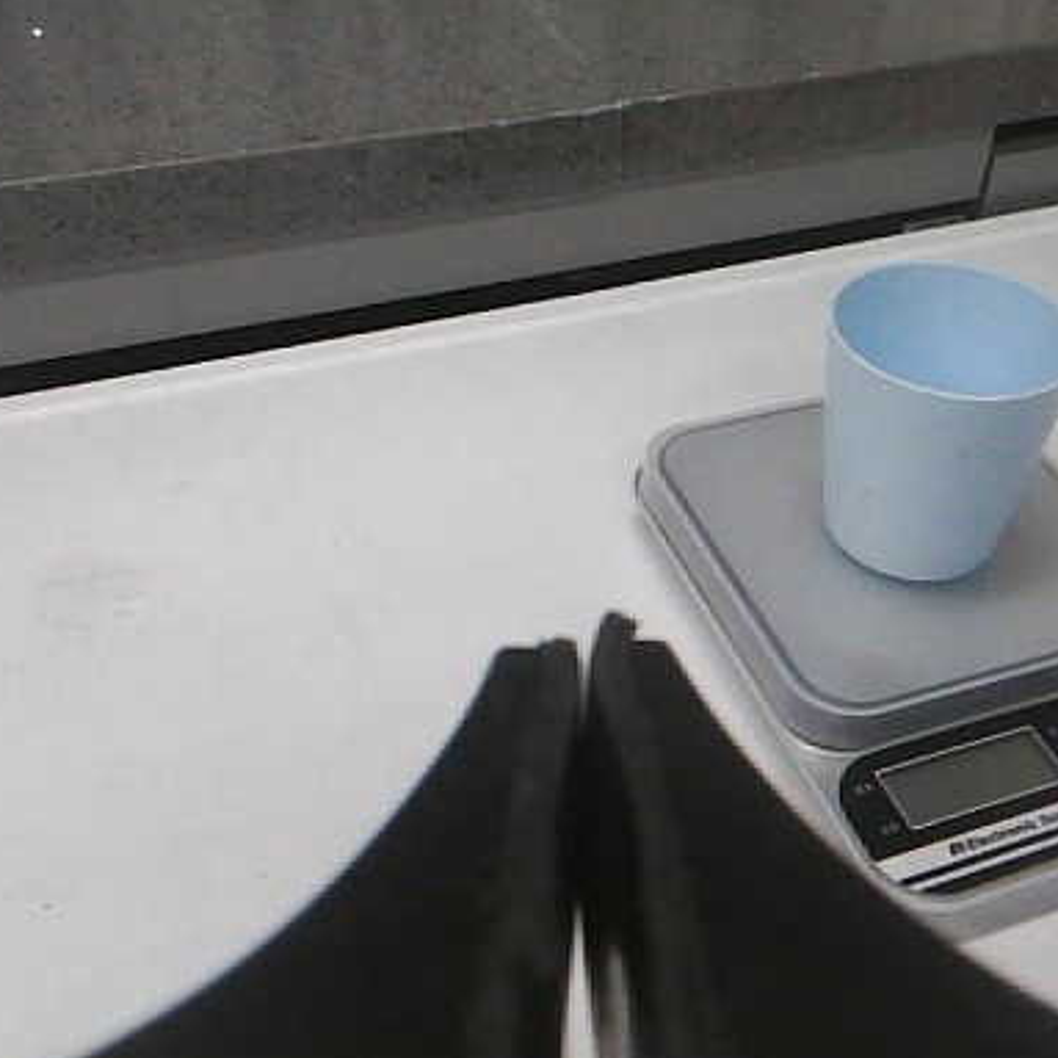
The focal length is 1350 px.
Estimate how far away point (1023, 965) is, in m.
0.370
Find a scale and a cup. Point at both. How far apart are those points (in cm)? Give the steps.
Scale: pixel (1015, 736), depth ~ 41.1 cm
Cup: pixel (954, 357), depth ~ 44.2 cm
Difference across the image ~ 11.6 cm
Depth difference = 44.2 - 41.1 = 3.1 cm
Straight-line distance = sqrt(difference across the image**2 + depth difference**2) = sqrt(11.6**2 + 3.1**2) = 12.0 cm
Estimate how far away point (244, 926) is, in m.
0.374
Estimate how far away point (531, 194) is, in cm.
59.5
